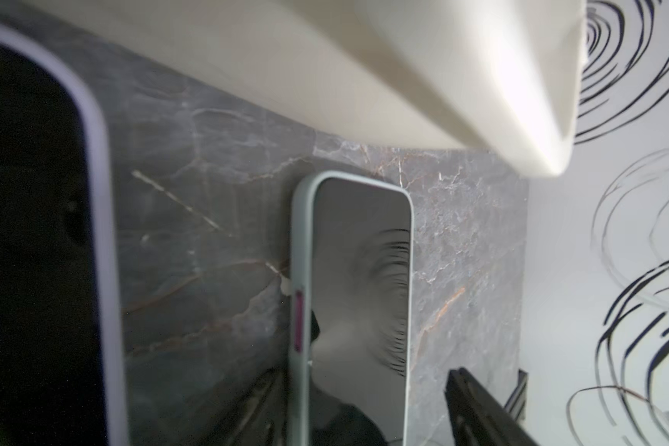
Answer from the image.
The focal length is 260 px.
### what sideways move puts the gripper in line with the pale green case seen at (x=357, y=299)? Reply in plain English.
0.003 m left, roughly.

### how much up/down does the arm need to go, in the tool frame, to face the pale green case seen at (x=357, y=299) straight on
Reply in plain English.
Just 0.012 m up.

